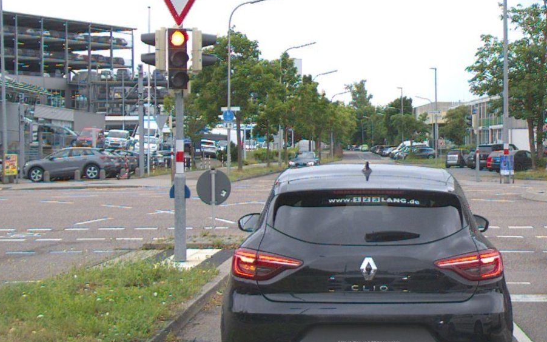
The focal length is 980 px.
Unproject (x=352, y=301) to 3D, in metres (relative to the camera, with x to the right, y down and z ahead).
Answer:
(0.43, 0.67, 5.28)

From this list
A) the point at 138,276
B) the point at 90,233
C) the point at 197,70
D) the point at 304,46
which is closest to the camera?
the point at 138,276

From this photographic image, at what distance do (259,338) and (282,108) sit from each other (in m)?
62.2

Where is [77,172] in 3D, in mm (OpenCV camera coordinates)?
(-9153, 66, 47382)

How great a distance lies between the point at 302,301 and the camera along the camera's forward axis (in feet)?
17.8

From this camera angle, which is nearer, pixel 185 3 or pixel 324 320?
pixel 324 320

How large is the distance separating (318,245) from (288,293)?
0.31m

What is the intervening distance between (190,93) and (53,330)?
49315 millimetres

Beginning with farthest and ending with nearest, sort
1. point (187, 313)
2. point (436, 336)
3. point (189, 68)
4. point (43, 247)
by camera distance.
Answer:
point (189, 68), point (43, 247), point (187, 313), point (436, 336)

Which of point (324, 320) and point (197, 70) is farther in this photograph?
point (197, 70)

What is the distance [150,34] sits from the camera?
13791mm

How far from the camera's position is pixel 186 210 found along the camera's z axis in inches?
1001

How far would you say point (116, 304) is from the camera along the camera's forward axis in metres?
8.72

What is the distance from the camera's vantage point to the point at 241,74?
54830mm

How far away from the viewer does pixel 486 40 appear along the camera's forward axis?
191 feet

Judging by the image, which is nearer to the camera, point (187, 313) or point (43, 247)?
point (187, 313)

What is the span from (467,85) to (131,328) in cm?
5229

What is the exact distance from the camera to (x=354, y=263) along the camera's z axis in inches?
209

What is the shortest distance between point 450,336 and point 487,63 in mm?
53181

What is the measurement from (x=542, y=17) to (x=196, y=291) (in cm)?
5128

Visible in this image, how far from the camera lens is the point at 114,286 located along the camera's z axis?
9281mm

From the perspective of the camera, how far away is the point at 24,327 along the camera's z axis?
8.12 metres

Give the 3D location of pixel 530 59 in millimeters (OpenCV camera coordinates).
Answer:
(15069, -6235, 56269)
